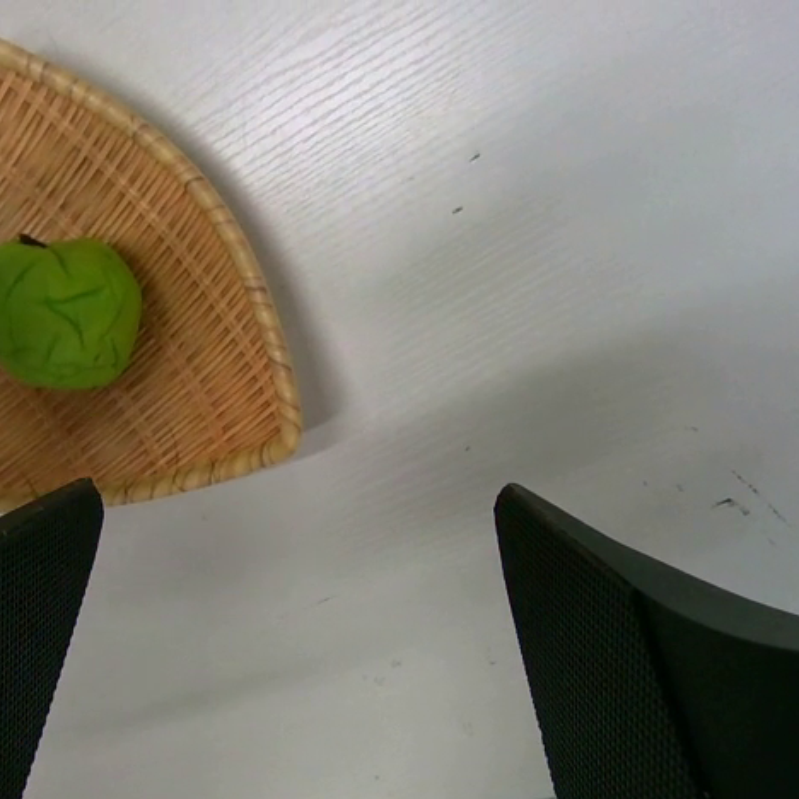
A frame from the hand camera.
Left or right: which way must the jaws travel to line up with the fruit bowl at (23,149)?
left
tool tip to the round green fruit, distance please
(in cm) A rough figure will do.
17 cm
What forward advance puts the fingertips level with the fruit bowl? (in cm) A rough figure will do.
21 cm
